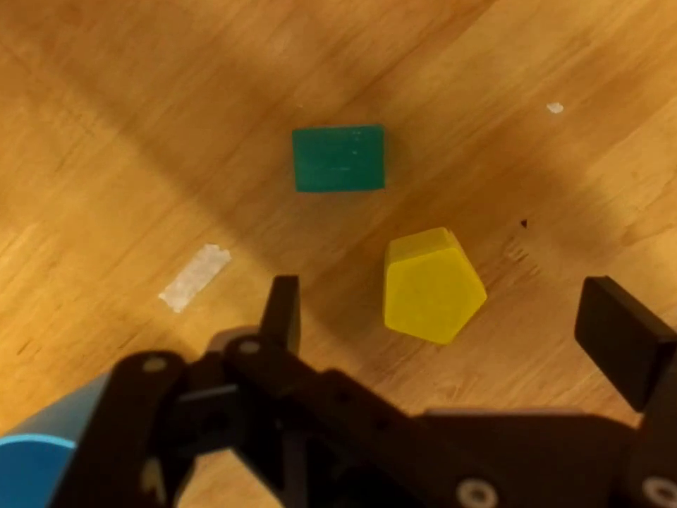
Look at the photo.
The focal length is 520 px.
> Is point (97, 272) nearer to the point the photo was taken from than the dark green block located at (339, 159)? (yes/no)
No.
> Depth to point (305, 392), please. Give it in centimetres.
9.1 cm.
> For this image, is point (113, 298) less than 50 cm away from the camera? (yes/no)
Yes.
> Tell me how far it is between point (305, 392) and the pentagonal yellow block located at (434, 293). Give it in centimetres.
11.1 cm.
